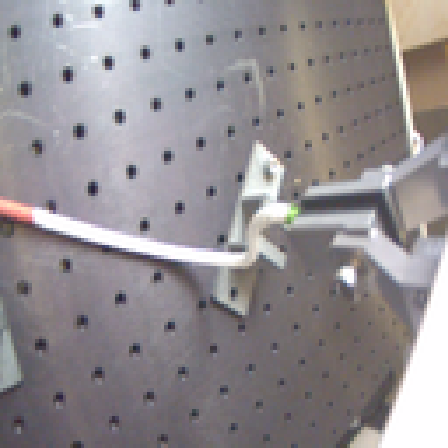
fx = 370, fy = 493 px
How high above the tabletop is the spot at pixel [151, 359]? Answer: 0.0 cm
